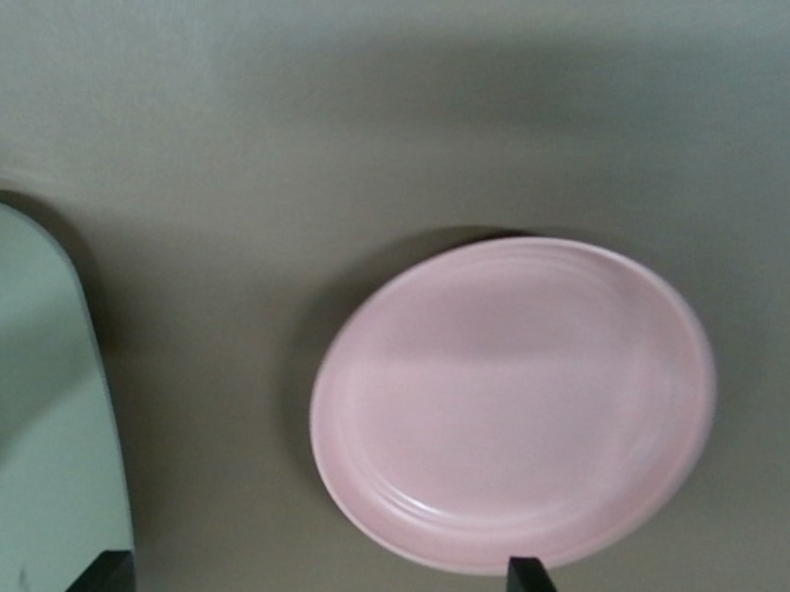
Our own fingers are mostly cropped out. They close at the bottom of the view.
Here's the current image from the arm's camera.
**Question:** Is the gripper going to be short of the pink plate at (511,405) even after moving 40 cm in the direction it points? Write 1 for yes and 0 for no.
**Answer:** 0

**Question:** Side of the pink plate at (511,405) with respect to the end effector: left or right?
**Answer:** Right.

